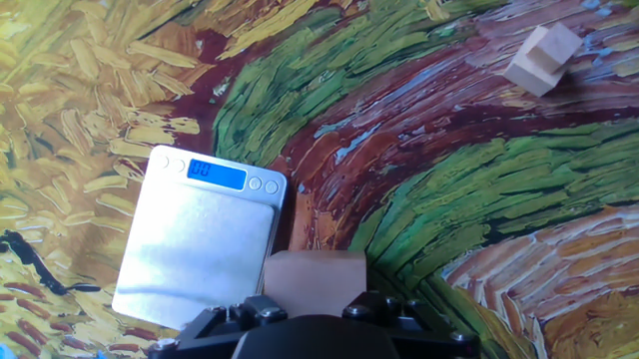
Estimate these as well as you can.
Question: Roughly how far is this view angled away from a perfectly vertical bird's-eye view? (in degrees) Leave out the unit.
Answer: 9

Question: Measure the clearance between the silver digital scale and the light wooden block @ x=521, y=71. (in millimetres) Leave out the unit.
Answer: 164

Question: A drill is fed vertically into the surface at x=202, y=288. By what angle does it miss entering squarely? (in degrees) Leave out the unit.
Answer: 2

